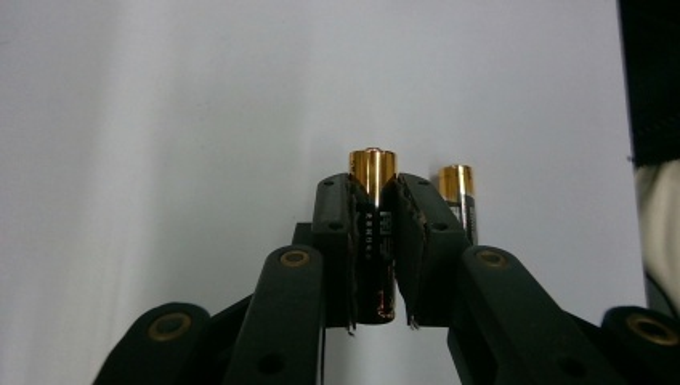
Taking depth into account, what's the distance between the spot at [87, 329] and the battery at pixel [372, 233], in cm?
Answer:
about 14.1 cm
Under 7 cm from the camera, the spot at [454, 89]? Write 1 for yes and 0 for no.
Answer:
0
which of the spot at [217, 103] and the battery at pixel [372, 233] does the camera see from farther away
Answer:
the spot at [217, 103]
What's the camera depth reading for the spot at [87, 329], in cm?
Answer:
about 14.9 cm
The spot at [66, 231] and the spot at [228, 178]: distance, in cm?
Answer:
about 7.7 cm
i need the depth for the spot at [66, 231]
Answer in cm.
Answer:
about 15.6 cm
